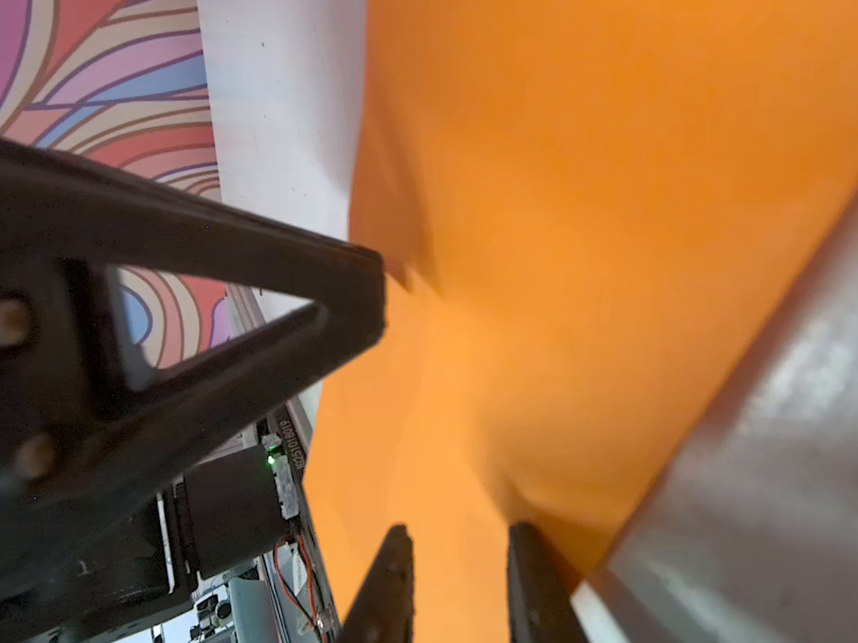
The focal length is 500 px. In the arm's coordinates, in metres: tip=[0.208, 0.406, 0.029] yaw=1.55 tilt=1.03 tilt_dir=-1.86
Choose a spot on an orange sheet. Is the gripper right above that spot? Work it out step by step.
Orange sheet: at (673, 8)
Spot straight below the gripper: (539, 517)
Error right in the picture: about 0.030 m
Error up in the picture: about 0.085 m
Picture right, in the arm's axes = (cos(yaw), sin(yaw)) = (cos(1.55), sin(1.55)) = (0.021, 1.000)
Picture up, in the arm's axes = (-sin(yaw), cos(yaw)) = (-1.000, 0.021)
Move = error right * picture right + error up * picture up = 0.030 * (0.021, 1.000) + 0.085 * (-1.000, 0.021) = (-0.084, 0.032) m
Target = tip + move = (0.208, 0.406) + (-0.084, 0.032) = (0.124, 0.438) m
Length of the move = sqrt((-0.084)^2 + 0.032^2) = 0.090 m
Lined up (within 0.02 m)? 0.090 >= 0.02, so no
